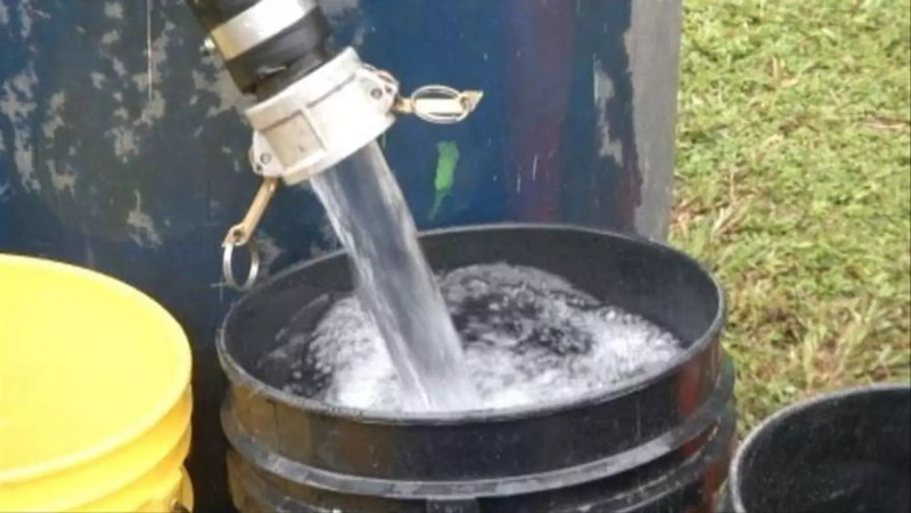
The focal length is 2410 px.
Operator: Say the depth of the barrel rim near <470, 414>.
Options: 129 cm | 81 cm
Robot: 129 cm
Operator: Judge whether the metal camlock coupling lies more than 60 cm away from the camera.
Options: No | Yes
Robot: Yes
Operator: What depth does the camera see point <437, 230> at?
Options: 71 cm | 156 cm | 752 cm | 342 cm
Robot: 156 cm
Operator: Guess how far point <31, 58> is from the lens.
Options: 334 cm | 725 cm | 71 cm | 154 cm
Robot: 154 cm
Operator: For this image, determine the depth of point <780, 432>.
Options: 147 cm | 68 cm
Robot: 147 cm
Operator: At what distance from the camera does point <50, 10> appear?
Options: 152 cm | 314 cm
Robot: 152 cm
